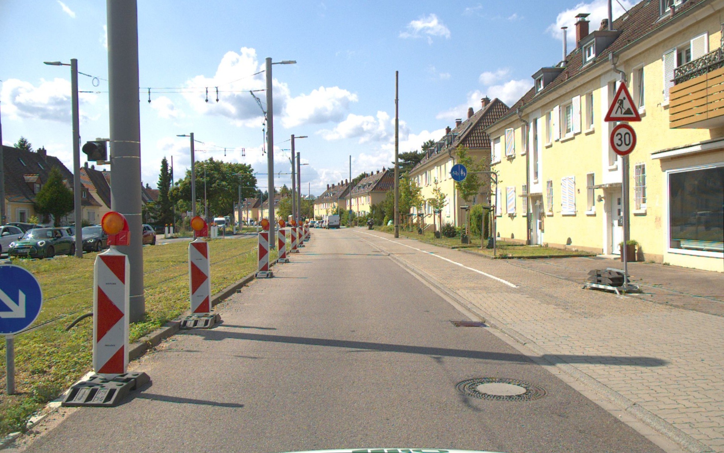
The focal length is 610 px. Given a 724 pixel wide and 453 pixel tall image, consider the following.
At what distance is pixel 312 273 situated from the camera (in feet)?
57.8

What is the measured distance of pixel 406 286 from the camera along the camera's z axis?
14056mm

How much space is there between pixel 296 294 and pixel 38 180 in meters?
62.3

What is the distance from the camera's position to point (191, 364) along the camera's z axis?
549cm

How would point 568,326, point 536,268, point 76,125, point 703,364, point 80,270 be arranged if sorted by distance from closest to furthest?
point 703,364
point 568,326
point 536,268
point 80,270
point 76,125

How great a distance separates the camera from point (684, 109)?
14747mm

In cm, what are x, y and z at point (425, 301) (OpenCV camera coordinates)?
(109, 143, 1161)

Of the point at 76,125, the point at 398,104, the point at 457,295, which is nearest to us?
the point at 457,295

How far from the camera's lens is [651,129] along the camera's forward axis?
1820 cm

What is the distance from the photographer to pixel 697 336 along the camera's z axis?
7.60 meters

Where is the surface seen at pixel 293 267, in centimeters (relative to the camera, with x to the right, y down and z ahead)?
(-241, 138, 1979)

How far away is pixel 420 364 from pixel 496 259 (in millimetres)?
14463

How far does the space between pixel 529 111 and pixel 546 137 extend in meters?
2.34

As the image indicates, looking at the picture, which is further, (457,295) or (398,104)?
(398,104)

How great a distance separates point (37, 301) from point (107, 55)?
4300 millimetres

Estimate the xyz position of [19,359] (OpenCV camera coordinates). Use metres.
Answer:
(-3.95, 1.47, 6.90)

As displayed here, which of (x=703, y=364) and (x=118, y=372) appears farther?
(x=703, y=364)

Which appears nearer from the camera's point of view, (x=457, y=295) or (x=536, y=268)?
(x=457, y=295)

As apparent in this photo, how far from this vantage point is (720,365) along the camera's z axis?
20.3ft

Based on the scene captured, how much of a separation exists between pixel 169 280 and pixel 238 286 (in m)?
4.31

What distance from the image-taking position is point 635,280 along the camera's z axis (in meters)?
13.9

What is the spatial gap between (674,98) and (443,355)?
37.6 ft

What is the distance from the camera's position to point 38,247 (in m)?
27.1
